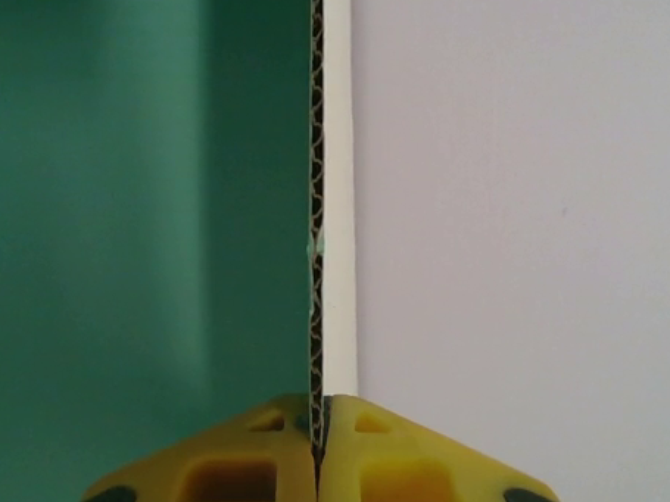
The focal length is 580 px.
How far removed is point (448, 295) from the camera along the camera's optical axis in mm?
503

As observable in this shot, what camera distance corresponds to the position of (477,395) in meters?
0.515

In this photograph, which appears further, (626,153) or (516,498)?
(626,153)

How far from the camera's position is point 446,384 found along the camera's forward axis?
524mm

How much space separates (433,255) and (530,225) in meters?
0.084

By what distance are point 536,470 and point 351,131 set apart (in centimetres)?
33.2

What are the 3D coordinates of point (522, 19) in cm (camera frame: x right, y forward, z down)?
(14.2, 42.9, -17.6)

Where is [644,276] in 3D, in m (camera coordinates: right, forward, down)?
(0.234, 0.442, 0.019)

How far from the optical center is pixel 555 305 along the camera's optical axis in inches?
18.52

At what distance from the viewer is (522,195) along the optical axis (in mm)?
459

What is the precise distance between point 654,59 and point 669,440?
0.293 m

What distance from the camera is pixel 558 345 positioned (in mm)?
477

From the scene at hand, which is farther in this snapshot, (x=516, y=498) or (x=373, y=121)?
(x=373, y=121)

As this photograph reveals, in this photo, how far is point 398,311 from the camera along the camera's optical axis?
1.722 feet

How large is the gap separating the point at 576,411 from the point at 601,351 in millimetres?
57

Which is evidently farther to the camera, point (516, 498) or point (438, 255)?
point (438, 255)

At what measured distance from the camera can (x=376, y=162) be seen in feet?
1.637

